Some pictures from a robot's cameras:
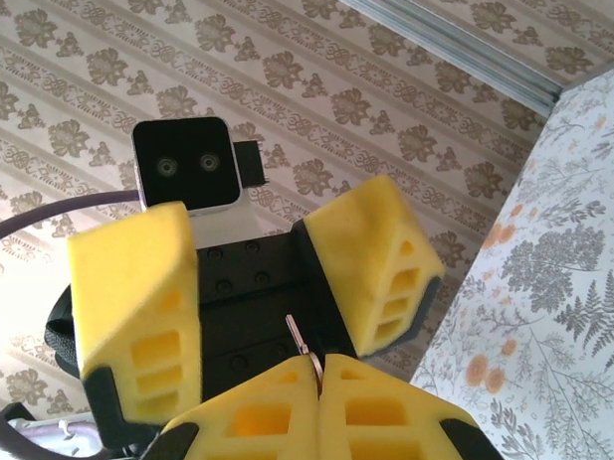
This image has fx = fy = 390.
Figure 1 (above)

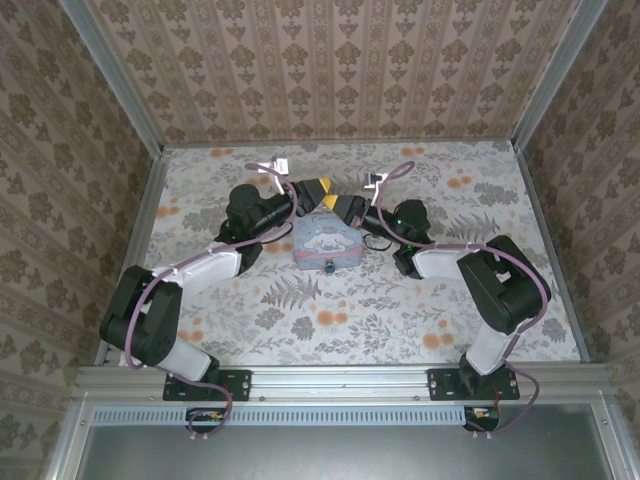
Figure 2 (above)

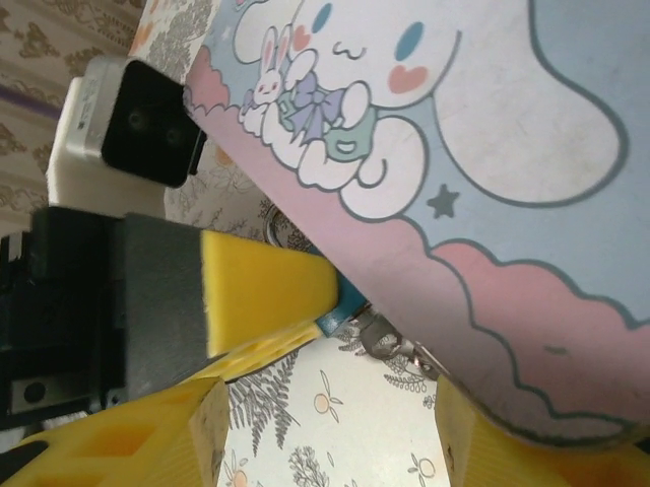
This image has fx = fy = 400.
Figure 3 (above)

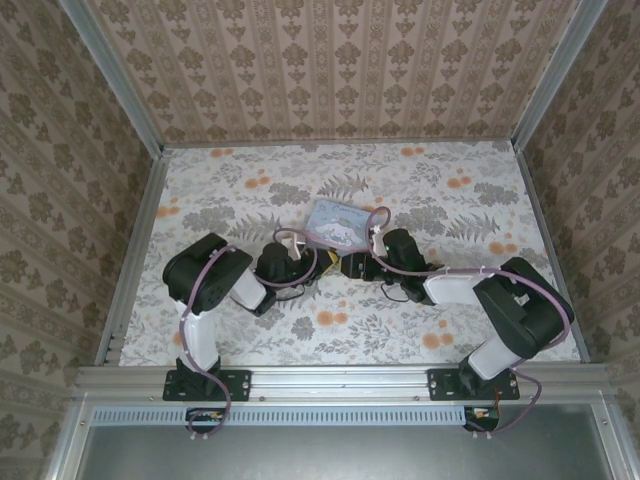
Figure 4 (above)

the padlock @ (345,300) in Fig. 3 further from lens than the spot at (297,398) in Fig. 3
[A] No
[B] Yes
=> [A]
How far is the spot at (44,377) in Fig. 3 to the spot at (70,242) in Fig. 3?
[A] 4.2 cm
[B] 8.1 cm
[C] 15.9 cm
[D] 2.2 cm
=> [A]
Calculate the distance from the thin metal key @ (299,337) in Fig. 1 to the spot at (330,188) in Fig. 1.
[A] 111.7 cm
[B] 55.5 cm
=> [B]
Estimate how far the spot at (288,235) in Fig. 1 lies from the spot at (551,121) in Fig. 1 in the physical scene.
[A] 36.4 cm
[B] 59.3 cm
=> [B]
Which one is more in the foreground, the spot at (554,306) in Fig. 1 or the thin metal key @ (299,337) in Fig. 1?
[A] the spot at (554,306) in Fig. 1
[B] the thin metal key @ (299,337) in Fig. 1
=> [B]
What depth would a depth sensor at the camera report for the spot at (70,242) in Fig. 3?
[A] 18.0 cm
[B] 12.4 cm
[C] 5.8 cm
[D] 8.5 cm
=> [B]
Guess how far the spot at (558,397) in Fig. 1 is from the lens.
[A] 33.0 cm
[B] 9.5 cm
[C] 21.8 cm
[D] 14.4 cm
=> [A]
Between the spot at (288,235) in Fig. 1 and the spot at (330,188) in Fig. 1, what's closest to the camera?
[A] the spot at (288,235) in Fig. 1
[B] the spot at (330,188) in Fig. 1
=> [A]
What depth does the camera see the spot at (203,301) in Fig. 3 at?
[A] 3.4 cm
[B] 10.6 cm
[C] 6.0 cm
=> [B]
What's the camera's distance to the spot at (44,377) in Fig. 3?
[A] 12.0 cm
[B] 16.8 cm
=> [A]
